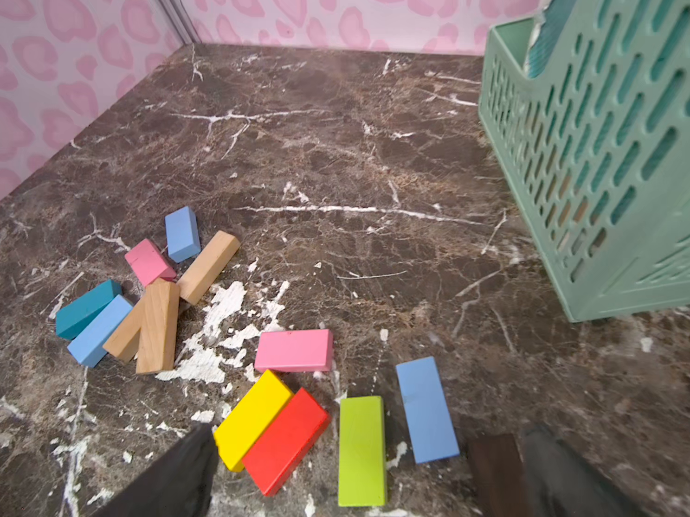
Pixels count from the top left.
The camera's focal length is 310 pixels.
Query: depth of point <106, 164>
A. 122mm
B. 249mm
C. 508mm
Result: C. 508mm
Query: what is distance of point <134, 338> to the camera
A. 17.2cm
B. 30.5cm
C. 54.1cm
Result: B. 30.5cm
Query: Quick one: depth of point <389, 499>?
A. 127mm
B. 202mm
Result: B. 202mm
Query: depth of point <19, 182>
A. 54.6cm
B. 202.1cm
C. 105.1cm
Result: A. 54.6cm
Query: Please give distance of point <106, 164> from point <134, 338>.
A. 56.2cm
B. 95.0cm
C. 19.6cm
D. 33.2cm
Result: D. 33.2cm
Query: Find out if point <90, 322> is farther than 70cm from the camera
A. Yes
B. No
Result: B. No
